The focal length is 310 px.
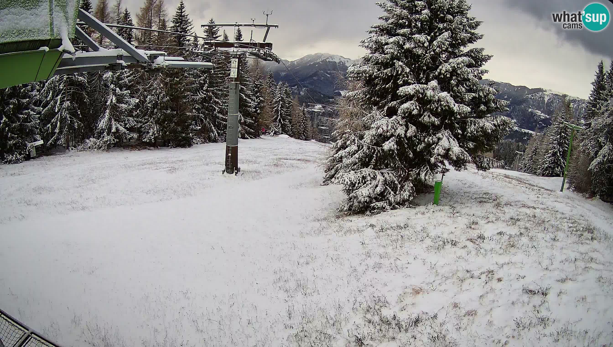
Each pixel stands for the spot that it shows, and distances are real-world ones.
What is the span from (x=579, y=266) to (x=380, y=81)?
351 inches

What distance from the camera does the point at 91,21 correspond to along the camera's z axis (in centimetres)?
507

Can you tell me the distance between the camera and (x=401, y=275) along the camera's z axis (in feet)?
24.7

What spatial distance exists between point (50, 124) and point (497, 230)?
35378mm

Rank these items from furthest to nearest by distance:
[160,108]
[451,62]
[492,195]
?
[160,108], [492,195], [451,62]

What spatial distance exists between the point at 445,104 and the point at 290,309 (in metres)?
8.82

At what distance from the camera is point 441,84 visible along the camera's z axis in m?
12.7

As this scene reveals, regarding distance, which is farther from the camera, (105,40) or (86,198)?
(105,40)

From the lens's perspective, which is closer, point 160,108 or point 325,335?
point 325,335

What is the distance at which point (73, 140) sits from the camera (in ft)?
106

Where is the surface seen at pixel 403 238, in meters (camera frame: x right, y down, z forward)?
(2.92, 1.96, 9.47)

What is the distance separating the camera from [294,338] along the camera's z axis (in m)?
5.92

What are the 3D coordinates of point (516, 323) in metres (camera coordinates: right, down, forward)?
(3.69, 2.62, 5.49)

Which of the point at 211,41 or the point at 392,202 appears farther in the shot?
the point at 211,41

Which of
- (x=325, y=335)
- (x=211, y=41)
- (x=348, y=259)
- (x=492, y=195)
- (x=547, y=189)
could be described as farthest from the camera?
(x=547, y=189)

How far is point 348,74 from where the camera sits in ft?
42.4

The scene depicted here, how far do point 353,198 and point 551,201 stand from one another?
880 centimetres

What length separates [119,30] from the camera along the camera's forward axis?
32750 millimetres

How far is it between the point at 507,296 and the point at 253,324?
16.6ft

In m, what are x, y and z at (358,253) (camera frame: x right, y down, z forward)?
(1.52, 2.32, 9.12)

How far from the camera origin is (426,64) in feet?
41.1

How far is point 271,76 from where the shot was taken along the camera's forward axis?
7150 centimetres

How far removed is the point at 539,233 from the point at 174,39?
41.7m
